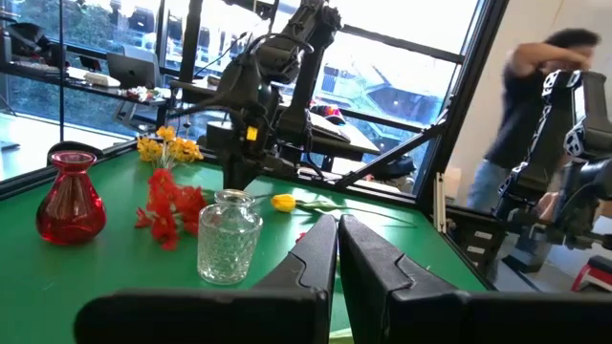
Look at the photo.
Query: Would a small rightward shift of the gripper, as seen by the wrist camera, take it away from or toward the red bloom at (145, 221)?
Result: away from
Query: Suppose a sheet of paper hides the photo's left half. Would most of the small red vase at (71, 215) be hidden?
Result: yes
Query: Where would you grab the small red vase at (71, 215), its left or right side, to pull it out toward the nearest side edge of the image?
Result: left
